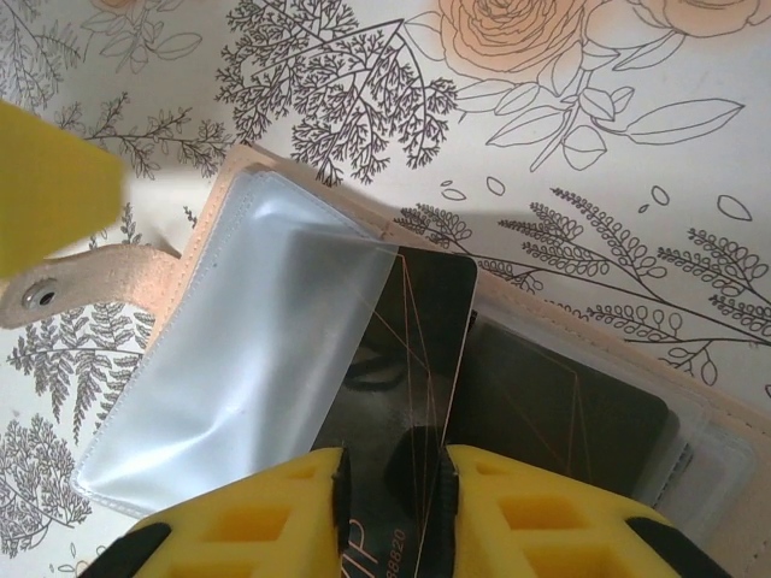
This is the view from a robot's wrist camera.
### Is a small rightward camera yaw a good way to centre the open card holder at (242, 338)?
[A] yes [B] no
[B]

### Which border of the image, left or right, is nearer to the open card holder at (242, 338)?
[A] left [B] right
[A]

